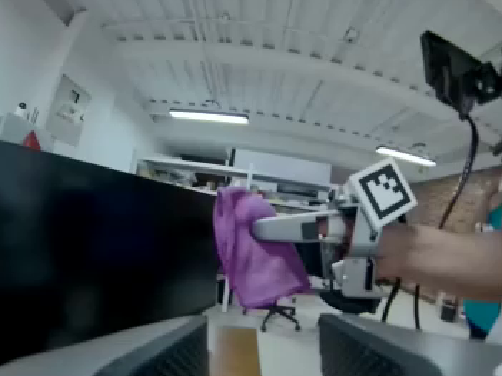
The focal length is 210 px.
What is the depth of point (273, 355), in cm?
155.3
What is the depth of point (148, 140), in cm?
294.0
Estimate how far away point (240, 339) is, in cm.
60.0
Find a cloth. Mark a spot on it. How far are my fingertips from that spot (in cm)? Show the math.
Where the fingertips would meet: pixel (264, 311), depth ≈ 11.0 cm
Cloth: pixel (263, 273), depth ≈ 22.8 cm
Forward = object depth − fingertip depth = 22.8 − 11.0 = 11.8 cm
Right of the fingertips ≈ 0.7 cm
Down from the fingertips ≈ 1.3 cm
Straight-line distance = √(forward² + right² + down²) = √(11.8² + 0.7² + 1.3²) = 11.9 cm
